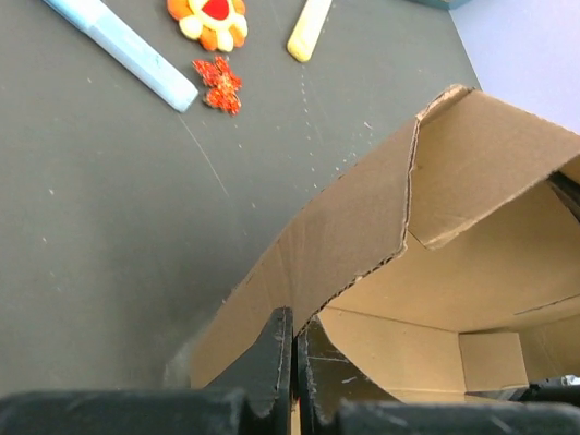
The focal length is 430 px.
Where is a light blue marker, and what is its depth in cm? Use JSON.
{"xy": [148, 73], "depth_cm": 27.6}
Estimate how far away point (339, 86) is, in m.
0.422
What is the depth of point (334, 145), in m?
0.391
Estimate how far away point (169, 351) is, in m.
0.247
